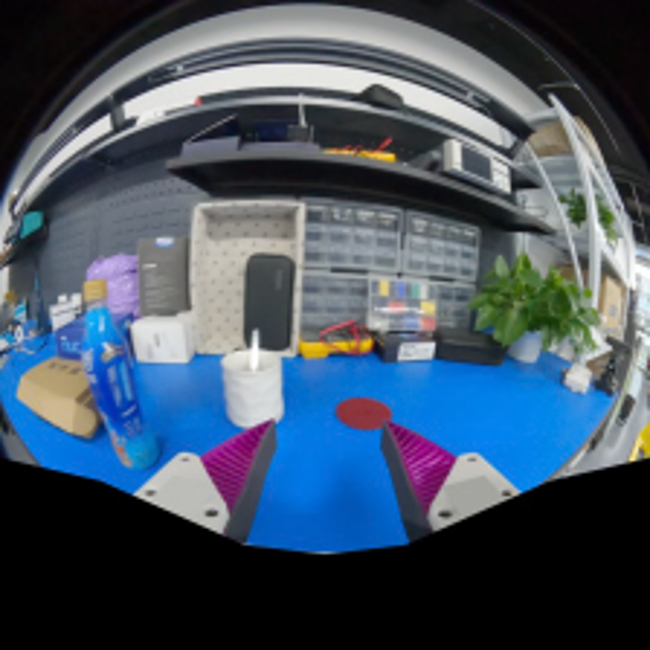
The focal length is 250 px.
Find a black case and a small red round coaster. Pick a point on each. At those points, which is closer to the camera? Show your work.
Black case: at (268, 300), depth ≈ 54.6 cm
Small red round coaster: at (361, 413), depth ≈ 38.0 cm
Compare the depths: 38.0 < 54.6
Answer: small red round coaster
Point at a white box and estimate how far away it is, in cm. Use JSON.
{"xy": [163, 338], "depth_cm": 47.6}
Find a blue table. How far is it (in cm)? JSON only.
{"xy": [436, 407], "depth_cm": 39.7}
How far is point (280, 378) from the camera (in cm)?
33.7
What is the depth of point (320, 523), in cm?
18.9
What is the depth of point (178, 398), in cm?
36.7
